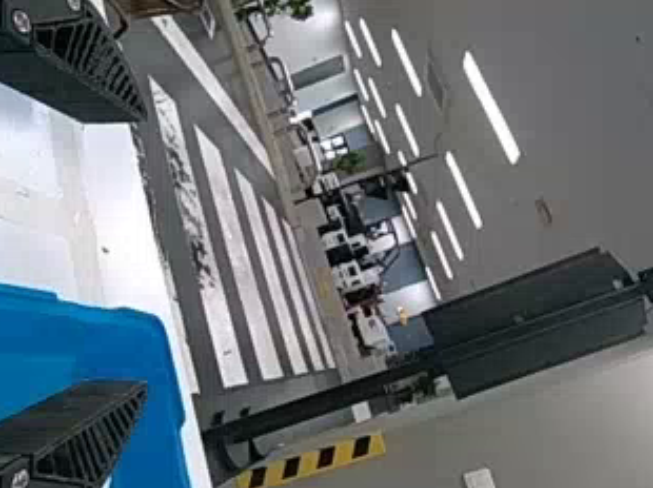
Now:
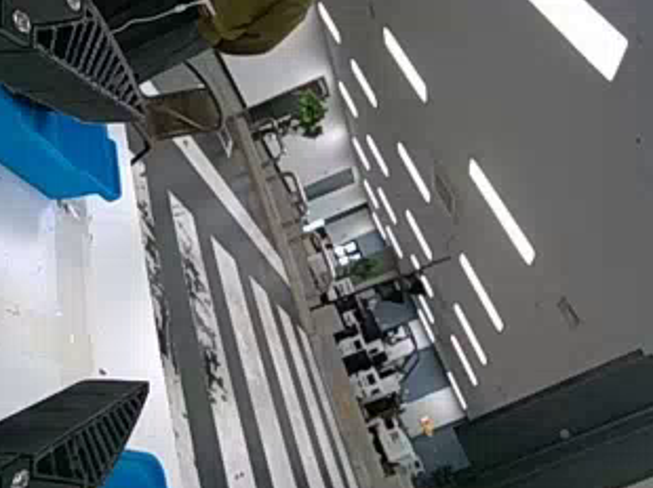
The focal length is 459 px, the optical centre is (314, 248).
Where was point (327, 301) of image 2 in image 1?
[312, 195]
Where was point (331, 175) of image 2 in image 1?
[321, 62]
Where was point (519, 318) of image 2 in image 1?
[497, 216]
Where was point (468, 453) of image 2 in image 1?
[434, 336]
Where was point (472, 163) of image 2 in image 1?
[467, 55]
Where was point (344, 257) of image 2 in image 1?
[331, 151]
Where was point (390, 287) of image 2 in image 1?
[375, 183]
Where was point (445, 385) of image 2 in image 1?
[422, 279]
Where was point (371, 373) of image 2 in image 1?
[353, 265]
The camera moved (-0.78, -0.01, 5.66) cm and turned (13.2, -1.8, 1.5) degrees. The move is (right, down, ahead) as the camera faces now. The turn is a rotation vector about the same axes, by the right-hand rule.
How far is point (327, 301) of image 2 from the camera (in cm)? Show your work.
In image 1: (312, 195)
Lens distortion: small
Without the rotation = (312, 195) rotated by (-13.2, 1.8, -1.5) degrees = (326, 301)
Shift in x = 326 - 327 = -1 px, too small to triangulate
Estimated depth ~ 791.0 cm
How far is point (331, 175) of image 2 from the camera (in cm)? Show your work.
In image 1: (321, 62)
Lens distortion: small
Without the rotation = (321, 62) rotated by (-13.2, 1.8, -1.5) degrees = (331, 176)
Shift in y = 176 - 175 = 1 px, too small to triangulate
Estimated depth ~ 851.8 cm
